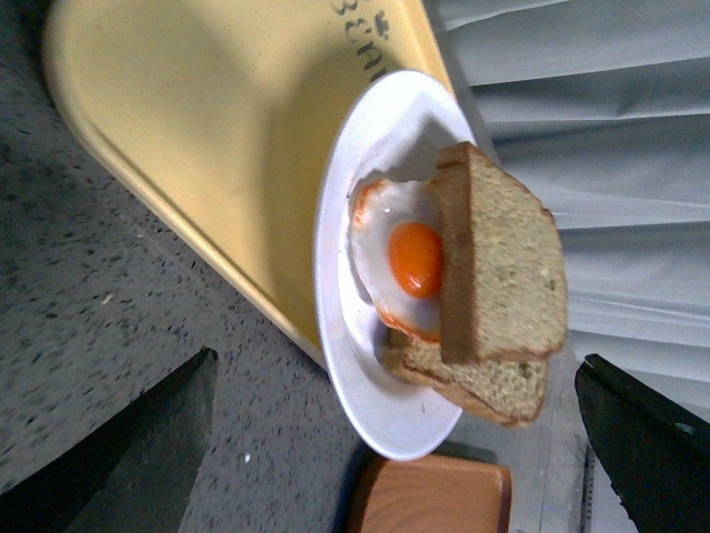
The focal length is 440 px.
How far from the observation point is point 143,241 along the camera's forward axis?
0.513 feet

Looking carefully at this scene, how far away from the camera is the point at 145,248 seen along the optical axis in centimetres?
15.7

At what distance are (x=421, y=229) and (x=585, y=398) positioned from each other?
15.2cm

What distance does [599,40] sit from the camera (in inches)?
13.44

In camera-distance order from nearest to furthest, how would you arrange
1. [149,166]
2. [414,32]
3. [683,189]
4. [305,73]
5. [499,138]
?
1. [149,166]
2. [305,73]
3. [414,32]
4. [683,189]
5. [499,138]

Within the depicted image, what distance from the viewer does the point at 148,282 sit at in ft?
0.510

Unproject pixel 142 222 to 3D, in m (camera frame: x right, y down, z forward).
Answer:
(-0.075, -0.018, 0.156)

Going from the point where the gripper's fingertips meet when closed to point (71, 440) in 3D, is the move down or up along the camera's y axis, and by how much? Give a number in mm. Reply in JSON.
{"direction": "down", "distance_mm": 28}

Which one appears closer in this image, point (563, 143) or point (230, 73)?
point (230, 73)

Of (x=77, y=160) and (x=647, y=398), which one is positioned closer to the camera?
(x=647, y=398)

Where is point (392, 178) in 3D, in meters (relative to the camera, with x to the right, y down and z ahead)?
(0.021, -0.053, 0.248)

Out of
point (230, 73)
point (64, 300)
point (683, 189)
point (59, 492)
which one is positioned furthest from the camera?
point (683, 189)

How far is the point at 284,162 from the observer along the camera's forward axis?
0.219 m

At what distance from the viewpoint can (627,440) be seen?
80 mm

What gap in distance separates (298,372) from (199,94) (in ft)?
0.438

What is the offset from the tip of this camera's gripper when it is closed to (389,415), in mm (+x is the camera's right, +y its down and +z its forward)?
(10, 53, 129)

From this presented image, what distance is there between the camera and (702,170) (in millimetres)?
392

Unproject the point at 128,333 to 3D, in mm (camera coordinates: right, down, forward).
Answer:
(-76, 20, 148)

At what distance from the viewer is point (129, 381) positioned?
0.480 ft

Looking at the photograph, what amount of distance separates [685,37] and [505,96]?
0.141 metres

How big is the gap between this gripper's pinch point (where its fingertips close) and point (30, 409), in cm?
10.2

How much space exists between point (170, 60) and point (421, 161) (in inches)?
5.64

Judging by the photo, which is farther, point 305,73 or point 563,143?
point 563,143

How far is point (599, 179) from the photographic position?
0.447 m

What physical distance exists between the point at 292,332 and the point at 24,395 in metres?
0.096

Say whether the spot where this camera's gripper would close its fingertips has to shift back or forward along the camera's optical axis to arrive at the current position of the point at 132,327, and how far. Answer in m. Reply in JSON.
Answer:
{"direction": "forward", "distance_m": 0.048}
